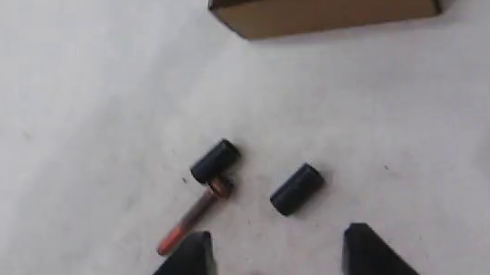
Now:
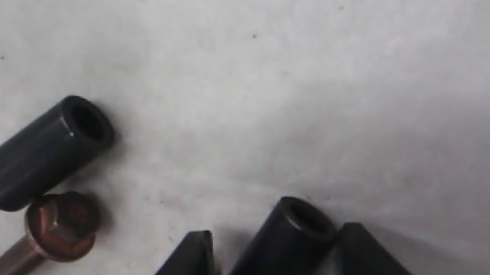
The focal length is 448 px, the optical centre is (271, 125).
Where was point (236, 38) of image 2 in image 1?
[275, 53]
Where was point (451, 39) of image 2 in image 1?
[362, 40]
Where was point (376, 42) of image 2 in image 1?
[332, 46]
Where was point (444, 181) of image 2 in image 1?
[366, 100]
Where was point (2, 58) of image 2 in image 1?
[179, 75]
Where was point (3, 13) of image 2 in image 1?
[182, 57]
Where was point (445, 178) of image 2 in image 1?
[366, 98]
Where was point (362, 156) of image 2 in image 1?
[329, 94]
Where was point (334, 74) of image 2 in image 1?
[315, 61]
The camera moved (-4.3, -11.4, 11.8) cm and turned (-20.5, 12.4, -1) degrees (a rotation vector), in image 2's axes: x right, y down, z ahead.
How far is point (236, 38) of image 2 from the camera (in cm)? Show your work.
Same point in image 1: (275, 53)
Lens distortion: small
With the camera's turn undone = (275, 53) rotated by (20.5, -12.4, 1) degrees = (172, -135)
Disparity in y = -135 - 38 = -173 px
Pixels from centre = -135 - 125 = -260 px
Depth = (focal length * move down - pixels from centre * move ahead) / disparity = (448 * (-11.4) - (-260) * 11.8) / (-173) = (-5107.2 - (-3068)) / (-173) = -2039.2 / (-173) = 11.8 cm
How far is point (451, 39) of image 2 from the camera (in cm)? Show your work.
Same point in image 1: (362, 40)
Lens distortion: small
With the camera's turn undone = (362, 40) rotated by (20.5, -12.4, 1) degrees = (272, -142)
Disparity in y = -142 - 39 = -181 px
Pixels from centre = -142 - 125 = -267 px
Depth = (focal length * move down - pixels from centre * move ahead) / disparity = (448 * (-11.4) - (-267) * 11.8) / (-181) = (-5107.2 - (-3150.6)) / (-181) = -1956.6 / (-181) = 10.8 cm
